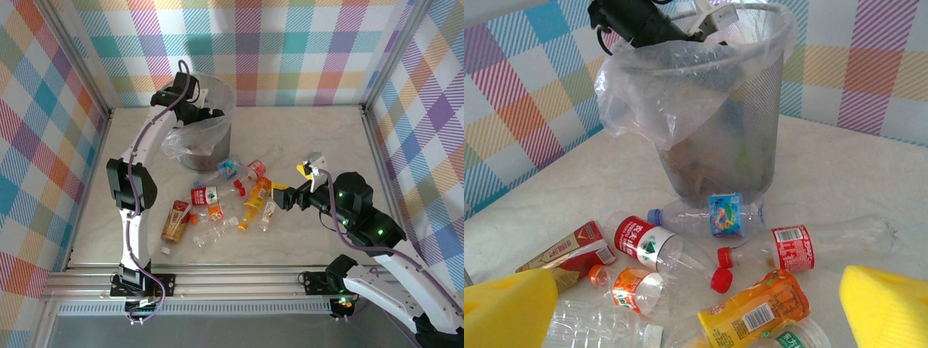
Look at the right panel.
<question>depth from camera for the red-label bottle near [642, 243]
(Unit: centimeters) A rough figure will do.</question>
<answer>I'd say 42 cm.</answer>
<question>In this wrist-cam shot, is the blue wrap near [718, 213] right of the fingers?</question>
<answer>Yes.</answer>
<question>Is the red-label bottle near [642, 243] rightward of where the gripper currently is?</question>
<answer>No.</answer>
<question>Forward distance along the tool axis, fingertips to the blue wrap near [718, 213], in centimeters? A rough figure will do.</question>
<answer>29 cm along the approach axis.</answer>
